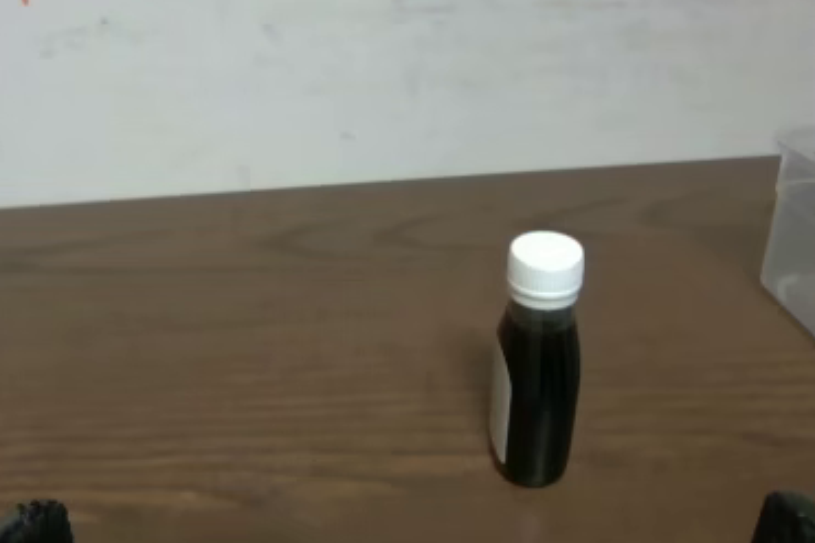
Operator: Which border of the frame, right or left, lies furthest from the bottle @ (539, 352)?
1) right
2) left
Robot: 2
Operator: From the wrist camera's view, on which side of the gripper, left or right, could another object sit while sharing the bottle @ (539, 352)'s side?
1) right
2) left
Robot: 1
